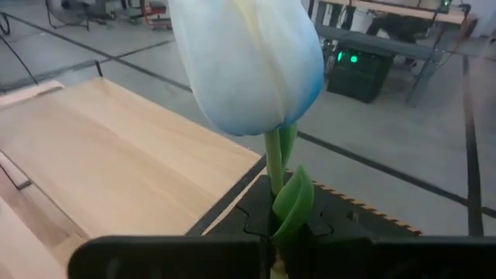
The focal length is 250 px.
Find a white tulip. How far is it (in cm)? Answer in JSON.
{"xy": [252, 62], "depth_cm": 7.2}
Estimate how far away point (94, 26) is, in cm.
393.6
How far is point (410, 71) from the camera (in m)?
2.950
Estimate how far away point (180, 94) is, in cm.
246.5
